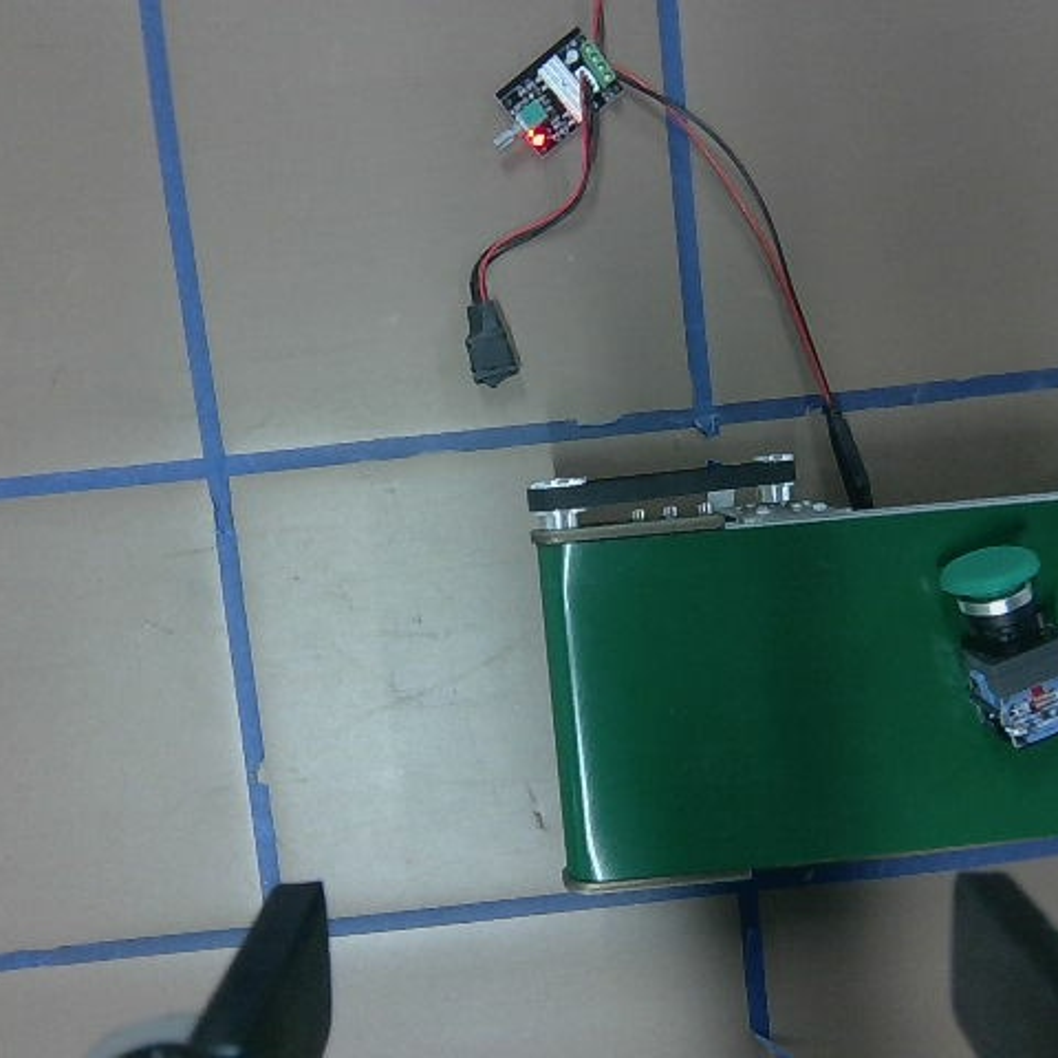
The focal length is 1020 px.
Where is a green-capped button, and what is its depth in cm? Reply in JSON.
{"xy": [990, 571], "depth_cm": 42.7}
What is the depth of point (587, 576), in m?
0.431
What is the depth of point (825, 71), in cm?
48.5
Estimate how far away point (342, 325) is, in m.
0.491
